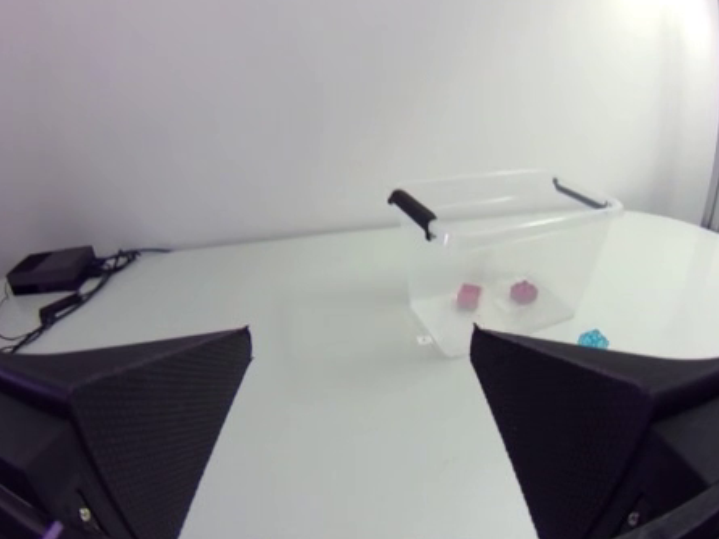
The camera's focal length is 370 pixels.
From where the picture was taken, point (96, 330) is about 504 mm away.
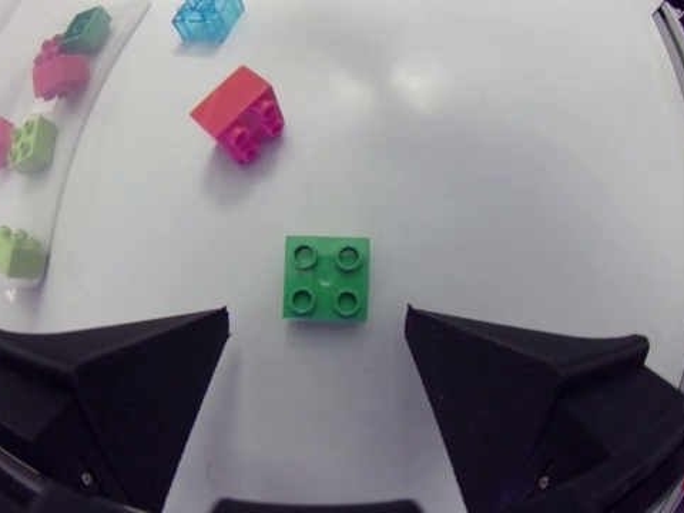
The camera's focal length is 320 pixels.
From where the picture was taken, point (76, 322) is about 135 mm away.
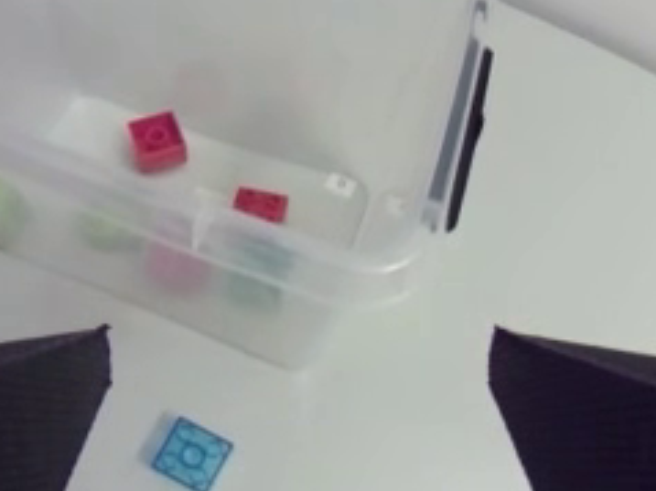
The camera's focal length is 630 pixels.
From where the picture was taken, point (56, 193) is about 196 mm away.
